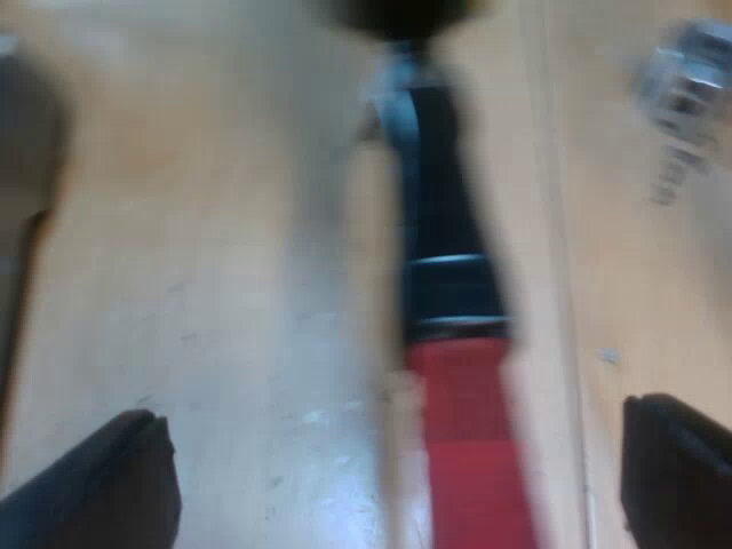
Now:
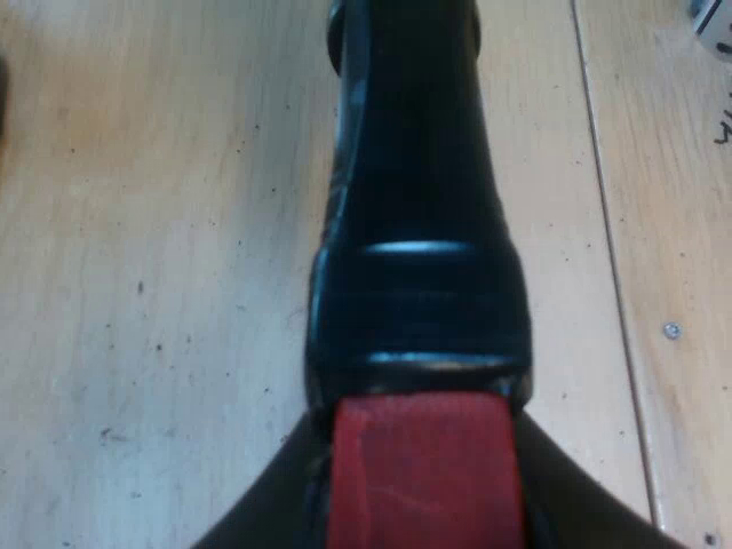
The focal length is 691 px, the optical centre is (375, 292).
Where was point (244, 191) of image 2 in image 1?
[263, 218]
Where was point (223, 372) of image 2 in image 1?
[236, 366]
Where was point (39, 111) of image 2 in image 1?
[96, 141]
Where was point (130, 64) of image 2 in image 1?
[175, 107]
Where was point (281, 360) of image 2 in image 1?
[284, 360]
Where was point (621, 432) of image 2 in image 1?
[561, 437]
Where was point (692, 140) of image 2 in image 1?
[639, 200]
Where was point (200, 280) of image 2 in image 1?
[222, 290]
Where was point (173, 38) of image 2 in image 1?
[212, 87]
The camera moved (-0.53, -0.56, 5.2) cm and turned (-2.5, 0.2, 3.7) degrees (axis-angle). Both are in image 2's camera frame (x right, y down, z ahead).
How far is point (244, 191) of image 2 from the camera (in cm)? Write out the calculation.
In image 1: (263, 218)
Lens distortion: small
With the camera's turn undone = (263, 218) rotated by (2.5, -0.2, -3.7) degrees = (254, 195)
Shift in x = 254 - 244 = 10 px
Pixels from centre = 254 - 375 = -121 px
Depth = (focal length · move right - pixels from centre · move ahead) / shift = (691 · (-0.53) - (-121) · 5.2) / 10 = (-366.23 - (-629.2)) / 10 = 262.97 / 10 = 26.3 cm
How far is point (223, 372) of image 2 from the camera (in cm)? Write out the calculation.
In image 1: (236, 366)
Lens distortion: small
With the camera's turn undone = (236, 366) rotated by (2.5, -0.2, -3.7) degrees = (238, 345)
Shift in y = 345 - 372 = -27 px
Pixels from centre = 345 - 292 = 53 px
Depth = (focal length · move down - pixels from centre · move ahead) / shift = (691 · (-0.56) - 53 · 5.2) / (-27) = (-386.96 - 275.6) / (-27) = -662.56 / (-27) = 24.5 cm
